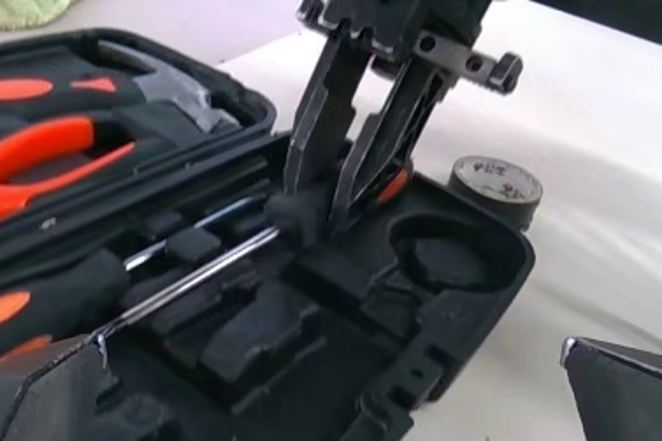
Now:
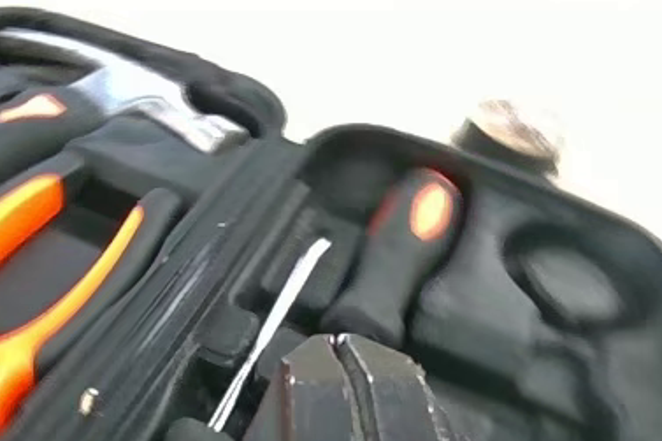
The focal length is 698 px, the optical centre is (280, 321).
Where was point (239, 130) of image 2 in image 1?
[233, 122]
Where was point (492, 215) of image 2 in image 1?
[406, 210]
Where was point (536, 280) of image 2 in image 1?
[414, 252]
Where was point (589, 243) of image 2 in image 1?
[474, 239]
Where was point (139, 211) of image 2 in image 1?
[134, 147]
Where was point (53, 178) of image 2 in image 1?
[90, 121]
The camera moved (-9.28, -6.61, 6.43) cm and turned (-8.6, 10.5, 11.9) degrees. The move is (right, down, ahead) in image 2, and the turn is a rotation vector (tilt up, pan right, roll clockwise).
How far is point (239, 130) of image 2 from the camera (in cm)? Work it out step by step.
Same point in image 1: (233, 122)
Lens distortion: small
Corrected for the turn = (233, 122) rotated by (8.6, -10.5, -11.9) degrees = (39, 23)
Shift in x = 39 - 239 = -200 px
Pixels from centre = 39 - 280 = -241 px
Depth = (focal length · move right - pixels from centre · move ahead) / shift = (698 · (-9.28) - (-241) · 6.43) / (-200) = (-6477.44 - (-1549.63)) / (-200) = -4927.81 / (-200) = 24.6 cm
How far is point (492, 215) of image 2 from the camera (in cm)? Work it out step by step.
Same point in image 1: (406, 210)
Lens distortion: small
Corrected for the turn = (406, 210) rotated by (8.6, -10.5, -11.9) degrees = (243, 91)
Shift in x = 243 - 492 = -249 px
Pixels from centre = 243 - 280 = -37 px
Depth = (focal length · move right - pixels from centre · move ahead) / shift = (698 · (-9.28) - (-37) · 6.43) / (-249) = (-6477.44 - (-237.91)) / (-249) = -6239.53 / (-249) = 25.1 cm
